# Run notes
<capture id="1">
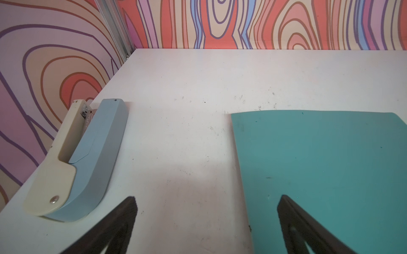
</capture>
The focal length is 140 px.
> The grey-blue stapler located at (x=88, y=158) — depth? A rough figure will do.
Depth: 154 millimetres.
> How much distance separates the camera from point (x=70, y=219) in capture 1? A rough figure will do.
Roughly 145 millimetres.
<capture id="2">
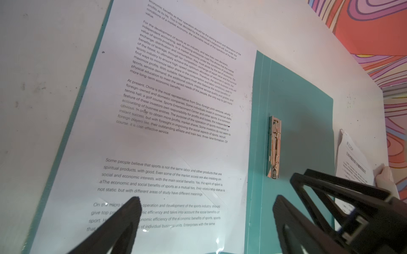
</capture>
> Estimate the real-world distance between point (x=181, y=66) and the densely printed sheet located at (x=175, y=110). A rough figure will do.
My estimate is 56 millimetres.
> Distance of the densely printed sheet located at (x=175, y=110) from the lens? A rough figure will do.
Somewhere near 176 millimetres.
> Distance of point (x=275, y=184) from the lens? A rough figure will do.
It's about 239 millimetres away.
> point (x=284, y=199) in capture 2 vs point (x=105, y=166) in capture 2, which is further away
Point (x=105, y=166) in capture 2 is further away.
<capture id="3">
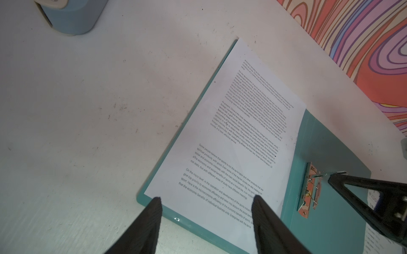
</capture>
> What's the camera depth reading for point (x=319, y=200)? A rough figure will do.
About 294 millimetres.
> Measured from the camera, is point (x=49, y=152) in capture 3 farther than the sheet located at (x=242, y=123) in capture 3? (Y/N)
N
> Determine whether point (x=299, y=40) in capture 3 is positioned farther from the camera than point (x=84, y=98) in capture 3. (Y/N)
Y
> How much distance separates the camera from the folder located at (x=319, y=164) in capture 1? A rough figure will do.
I'd say 173 millimetres.
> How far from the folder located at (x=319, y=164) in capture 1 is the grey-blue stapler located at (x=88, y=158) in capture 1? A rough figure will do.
~267 millimetres
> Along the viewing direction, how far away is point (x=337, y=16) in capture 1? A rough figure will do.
The depth is 330 millimetres.
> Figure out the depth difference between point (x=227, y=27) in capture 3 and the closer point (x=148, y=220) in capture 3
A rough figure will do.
Something like 207 millimetres.
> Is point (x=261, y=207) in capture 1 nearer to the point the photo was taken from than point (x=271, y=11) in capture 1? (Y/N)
Y
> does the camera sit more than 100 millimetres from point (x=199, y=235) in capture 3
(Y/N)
Y
